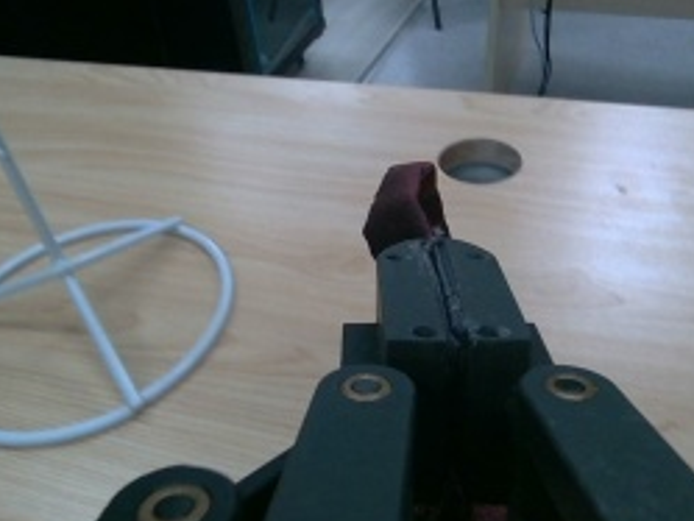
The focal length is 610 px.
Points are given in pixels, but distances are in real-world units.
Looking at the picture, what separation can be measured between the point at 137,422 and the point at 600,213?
0.790 feet

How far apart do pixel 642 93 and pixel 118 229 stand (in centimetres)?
168.6

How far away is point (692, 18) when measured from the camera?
4.067 feet

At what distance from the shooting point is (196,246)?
319 millimetres

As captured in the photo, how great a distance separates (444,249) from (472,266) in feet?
0.045

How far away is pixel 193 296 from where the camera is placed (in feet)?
0.958

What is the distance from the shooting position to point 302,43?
78.03 inches

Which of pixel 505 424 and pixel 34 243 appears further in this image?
pixel 34 243

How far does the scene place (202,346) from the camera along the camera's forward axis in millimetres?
263

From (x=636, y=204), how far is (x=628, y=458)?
283 mm

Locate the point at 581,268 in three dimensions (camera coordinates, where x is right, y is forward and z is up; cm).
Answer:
(11.1, 27.9, -0.4)

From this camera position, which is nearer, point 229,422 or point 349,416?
point 349,416

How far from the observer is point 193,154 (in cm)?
39.2

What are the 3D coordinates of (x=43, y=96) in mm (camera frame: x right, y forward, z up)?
(-237, 486, 129)

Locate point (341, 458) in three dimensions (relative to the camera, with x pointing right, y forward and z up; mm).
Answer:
(0, 62, -20)

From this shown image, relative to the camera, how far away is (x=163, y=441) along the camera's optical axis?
0.235 meters

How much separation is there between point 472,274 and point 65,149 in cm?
38.4

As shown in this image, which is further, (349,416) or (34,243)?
(34,243)

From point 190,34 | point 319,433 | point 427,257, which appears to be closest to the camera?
point 319,433

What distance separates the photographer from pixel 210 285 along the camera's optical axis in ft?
0.972

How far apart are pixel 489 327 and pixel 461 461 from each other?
0.063ft

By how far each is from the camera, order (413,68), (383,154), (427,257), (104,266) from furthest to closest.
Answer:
(413,68)
(383,154)
(104,266)
(427,257)

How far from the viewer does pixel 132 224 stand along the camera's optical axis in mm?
335
